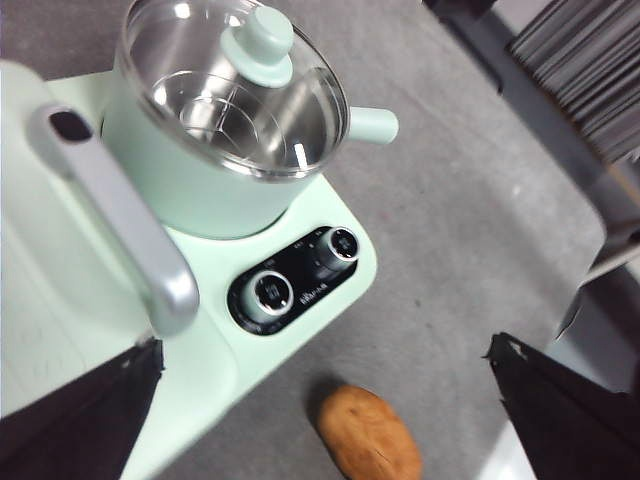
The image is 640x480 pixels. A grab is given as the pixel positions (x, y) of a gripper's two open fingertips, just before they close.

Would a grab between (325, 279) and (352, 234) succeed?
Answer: Yes

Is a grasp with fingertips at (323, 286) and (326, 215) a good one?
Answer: No

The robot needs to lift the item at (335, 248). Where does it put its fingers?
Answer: [[314, 230], [355, 271]]

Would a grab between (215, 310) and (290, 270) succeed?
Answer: Yes

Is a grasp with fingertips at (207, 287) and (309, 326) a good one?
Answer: Yes

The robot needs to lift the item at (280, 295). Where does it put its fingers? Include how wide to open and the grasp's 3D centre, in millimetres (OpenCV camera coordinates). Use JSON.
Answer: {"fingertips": [[229, 331], [292, 272]], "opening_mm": 71, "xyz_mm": [-47, 43, 330]}

